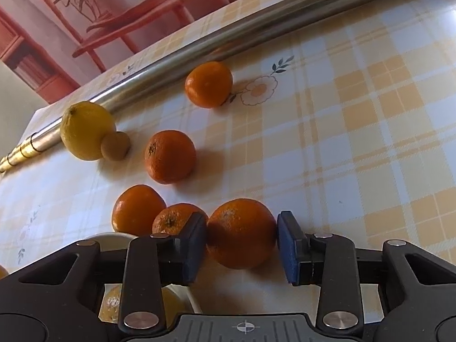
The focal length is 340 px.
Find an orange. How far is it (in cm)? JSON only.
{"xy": [240, 228], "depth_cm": 13.6}
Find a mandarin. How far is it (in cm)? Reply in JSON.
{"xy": [140, 204], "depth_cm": 21.1}
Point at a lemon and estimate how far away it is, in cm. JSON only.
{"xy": [87, 122], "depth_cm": 29.1}
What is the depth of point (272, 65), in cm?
27.2
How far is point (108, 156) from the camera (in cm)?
29.5
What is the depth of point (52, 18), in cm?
74.6
